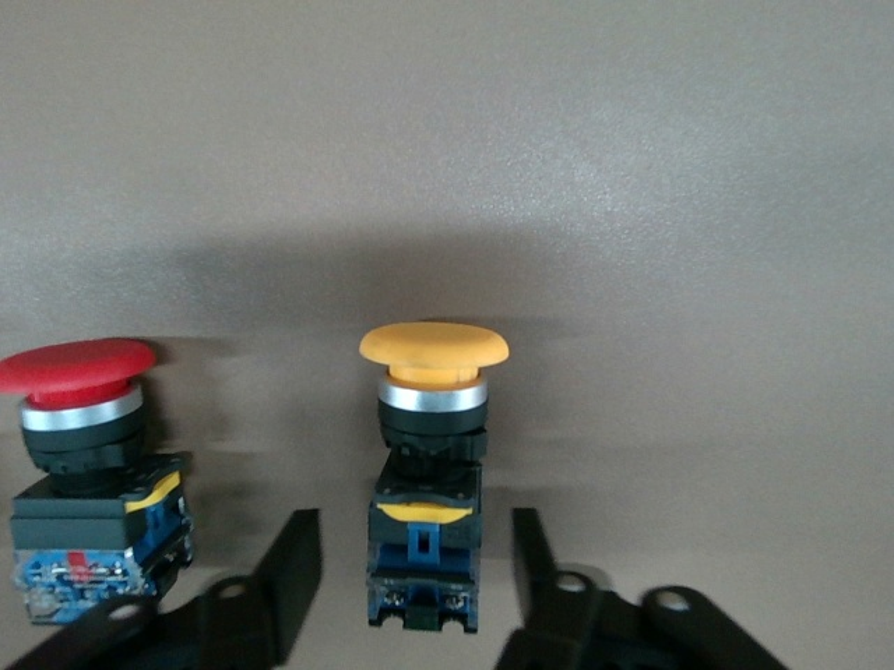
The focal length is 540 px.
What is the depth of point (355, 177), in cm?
15.6
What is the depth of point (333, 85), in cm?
15.1
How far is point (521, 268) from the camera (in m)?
0.16
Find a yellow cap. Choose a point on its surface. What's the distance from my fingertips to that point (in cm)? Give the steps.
Where the fingertips would meet: at (414, 533), depth ≈ 16.4 cm
Yellow cap: at (426, 355), depth ≈ 13.8 cm
Forward = object depth - fingertip depth = 13.8 - 16.4 = -2.6 cm
Right of the fingertips ≈ 0.5 cm
Down from the fingertips ≈ -5.5 cm
Distance = √(forward² + right² + down²) = √((-2.6)² + 0.5² + (-5.5)²) = 6.1 cm
